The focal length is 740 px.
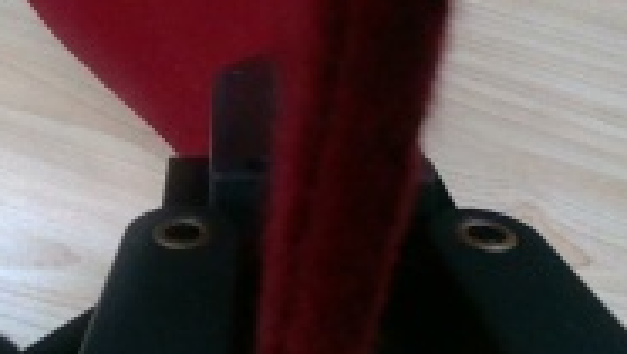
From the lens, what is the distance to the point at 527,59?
328mm

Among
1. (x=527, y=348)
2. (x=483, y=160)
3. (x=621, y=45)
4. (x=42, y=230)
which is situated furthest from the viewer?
(x=621, y=45)

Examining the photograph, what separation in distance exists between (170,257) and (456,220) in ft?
0.100

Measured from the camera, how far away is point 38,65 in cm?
28.4

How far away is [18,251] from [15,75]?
3.22 inches

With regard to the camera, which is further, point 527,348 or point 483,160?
point 483,160

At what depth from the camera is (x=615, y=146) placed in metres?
0.304

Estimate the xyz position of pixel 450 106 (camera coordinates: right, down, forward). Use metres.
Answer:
(0.054, -0.029, 0.304)

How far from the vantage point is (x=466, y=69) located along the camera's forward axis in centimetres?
31.9

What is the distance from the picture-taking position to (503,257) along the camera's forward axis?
0.250 ft

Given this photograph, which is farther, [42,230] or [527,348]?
[42,230]

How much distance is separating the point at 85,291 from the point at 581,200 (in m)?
0.179

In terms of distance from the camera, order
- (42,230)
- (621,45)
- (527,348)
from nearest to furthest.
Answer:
(527,348) → (42,230) → (621,45)

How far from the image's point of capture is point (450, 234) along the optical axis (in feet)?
0.260

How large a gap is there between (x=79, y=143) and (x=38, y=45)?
2.25 inches

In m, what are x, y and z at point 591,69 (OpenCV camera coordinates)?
(0.119, -0.048, 0.331)

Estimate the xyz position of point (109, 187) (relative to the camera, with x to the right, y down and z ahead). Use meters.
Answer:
(-0.072, 0.004, 0.254)

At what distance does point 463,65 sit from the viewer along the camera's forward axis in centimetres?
32.1

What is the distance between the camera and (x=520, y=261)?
7.5 cm

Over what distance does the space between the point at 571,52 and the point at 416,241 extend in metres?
0.281

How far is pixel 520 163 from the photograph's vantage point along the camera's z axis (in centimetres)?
29.1

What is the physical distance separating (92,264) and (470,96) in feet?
0.545
